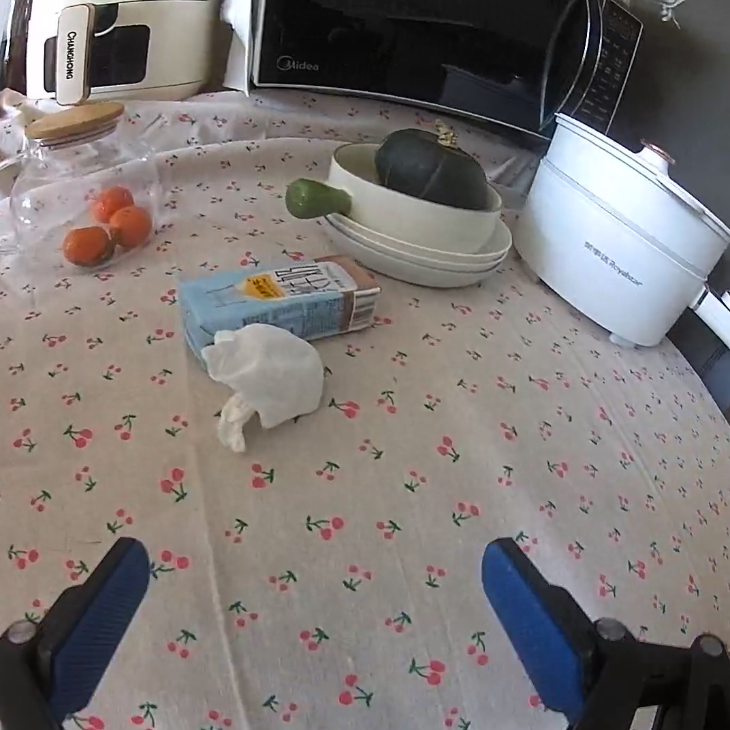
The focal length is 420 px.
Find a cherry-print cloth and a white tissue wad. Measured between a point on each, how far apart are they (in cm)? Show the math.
Cherry-print cloth: pixel (315, 701), depth ≈ 15.0 cm
White tissue wad: pixel (273, 372), depth ≈ 19.7 cm
Offset across the image ≈ 14.4 cm
Depth offset = 19.7 − 15.0 = 4.7 cm
Straight-line distance = √(offset across the image² + depth offset²) = √(14.4² + 4.7²) = 15.1 cm
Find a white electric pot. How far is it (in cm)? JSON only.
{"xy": [606, 230], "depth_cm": 27.3}
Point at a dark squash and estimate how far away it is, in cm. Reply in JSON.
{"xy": [417, 163], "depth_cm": 27.1}
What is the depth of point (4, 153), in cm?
29.2
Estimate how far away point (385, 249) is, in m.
0.284
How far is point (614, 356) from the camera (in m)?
0.326
